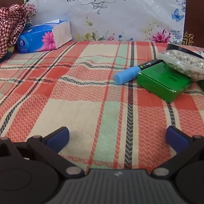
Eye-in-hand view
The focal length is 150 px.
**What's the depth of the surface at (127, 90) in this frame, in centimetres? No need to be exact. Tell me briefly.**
The depth of the surface at (127, 90) is 20 cm.

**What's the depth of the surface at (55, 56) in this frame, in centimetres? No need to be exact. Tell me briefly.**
The depth of the surface at (55, 56) is 30 cm.

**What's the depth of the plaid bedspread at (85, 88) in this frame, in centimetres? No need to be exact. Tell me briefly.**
The depth of the plaid bedspread at (85, 88) is 20 cm.

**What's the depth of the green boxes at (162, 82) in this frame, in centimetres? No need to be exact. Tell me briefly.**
The depth of the green boxes at (162, 82) is 17 cm.

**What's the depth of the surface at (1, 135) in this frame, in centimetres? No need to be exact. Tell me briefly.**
The depth of the surface at (1, 135) is 14 cm.

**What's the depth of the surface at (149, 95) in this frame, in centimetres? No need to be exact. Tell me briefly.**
The depth of the surface at (149, 95) is 18 cm.

